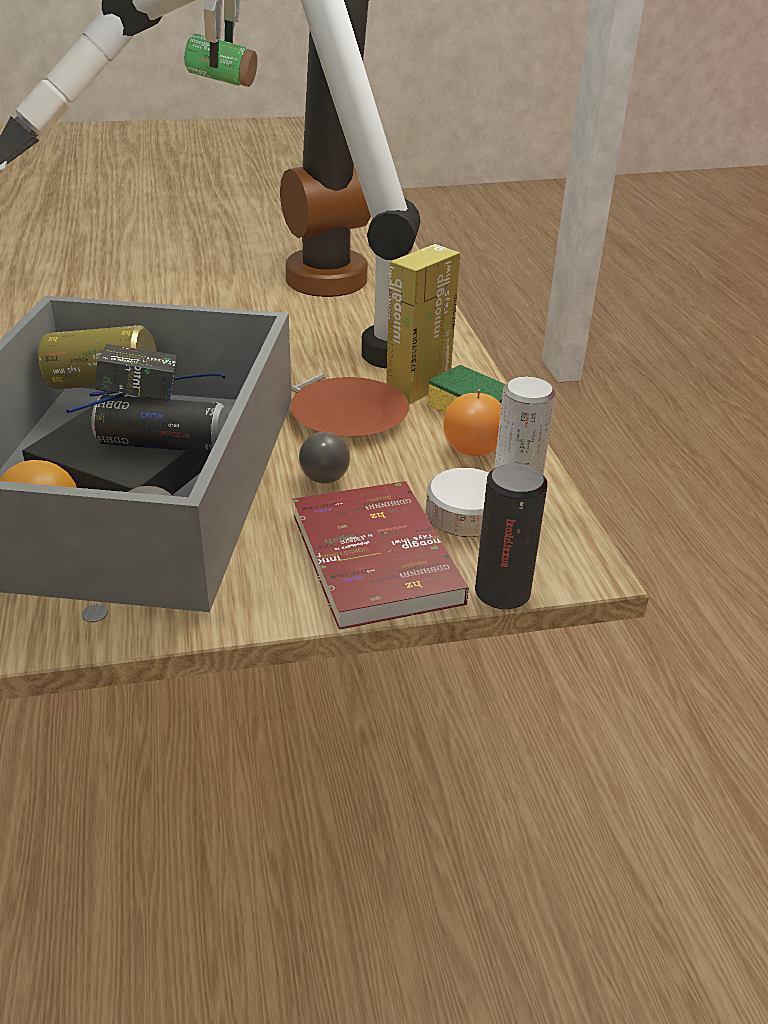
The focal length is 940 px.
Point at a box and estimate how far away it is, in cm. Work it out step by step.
Position in the image: (421, 318)
Edges: (417, 400), (425, 248)
Span in pixels = sqrt((425 - 417)^2 + (400 - 248)^2) = 152 px
Physical span: about 18.7 cm
Depth = focal length * physical span / span in pixels = 940 * 18.7 / 152 = 115.6 cm
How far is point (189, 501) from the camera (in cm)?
80.1
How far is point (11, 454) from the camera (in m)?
1.066
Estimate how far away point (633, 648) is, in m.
1.761
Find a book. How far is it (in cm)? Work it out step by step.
Position in the image: (377, 555)
Edges: (313, 564), (439, 540)
Span in pixels = sqrt((439 - 313)^2 + (564 - 540)^2) = 128 px
Physical span: about 12.7 cm
Depth = focal length * physical span / span in pixels = 940 * 12.7 / 128 = 93.3 cm
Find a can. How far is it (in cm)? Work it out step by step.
Position in the image: (158, 423)
Edges: (157, 448), (161, 400)
Span in pixels = sqrt((161 - 157)^2 + (448 - 400)^2) = 48 px
Physical span: about 5.0 cm
Depth = focal length * physical span / span in pixels = 940 * 5.0 / 48 = 97.9 cm
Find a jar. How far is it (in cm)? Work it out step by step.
Position in the image: (229, 61)
Edges: (185, 50), (256, 70)
Span in pixels = sqrt((256 - 185)^2 + (70 - 50)^2) = 74 px
Physical span: about 12.3 cm
Depth = focal length * physical span / span in pixels = 940 * 12.3 / 74 = 156.2 cm
